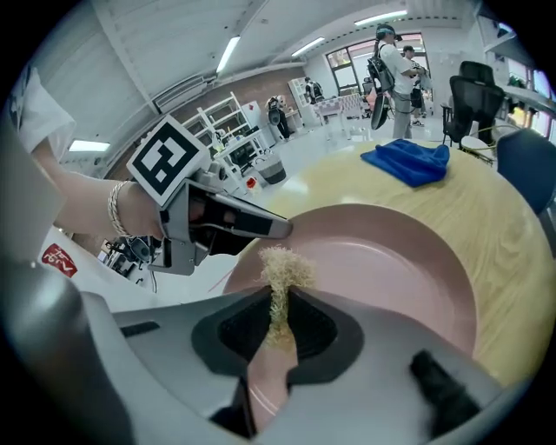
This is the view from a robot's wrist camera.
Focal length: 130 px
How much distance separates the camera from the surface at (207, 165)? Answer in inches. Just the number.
5.4
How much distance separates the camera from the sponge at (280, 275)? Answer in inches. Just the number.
4.2
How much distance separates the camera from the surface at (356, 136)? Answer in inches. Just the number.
86.5
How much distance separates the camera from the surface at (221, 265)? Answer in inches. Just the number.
50.9
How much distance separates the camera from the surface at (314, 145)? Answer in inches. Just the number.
101.4
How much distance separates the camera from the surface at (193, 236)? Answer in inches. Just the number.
4.9
